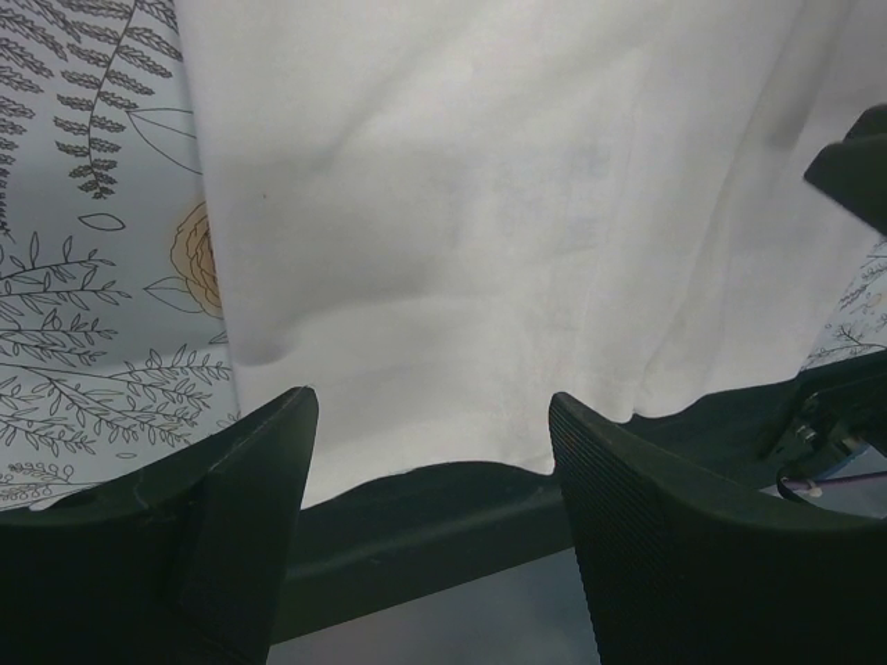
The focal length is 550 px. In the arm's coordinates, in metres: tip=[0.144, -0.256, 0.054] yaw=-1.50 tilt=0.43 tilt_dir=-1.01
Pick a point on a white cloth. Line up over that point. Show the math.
White cloth: pixel (485, 207)
Going straight down, the gripper lands at: (383, 322)
Offset right in the image: about 0.034 m
Offset up in the image: about 0.035 m
Image right, in the arm's axes = (cos(yaw), sin(yaw)) = (cos(-1.50), sin(-1.50)) = (0.071, -0.997)
Image up, in the arm's axes = (-sin(yaw), cos(yaw)) = (0.997, 0.071)
Move = offset right * image right + offset up * image up = 0.034 * (0.071, -0.997) + 0.035 * (0.997, 0.071) = (0.037, -0.031) m
Goal = tip + move = (0.144, -0.256) + (0.037, -0.031) = (0.181, -0.287) m
Distance to move = sqrt(0.037^2 + (-0.031)^2) = 0.048 m
Already lined up (within 0.02 m)? 0.048 >= 0.02, so no
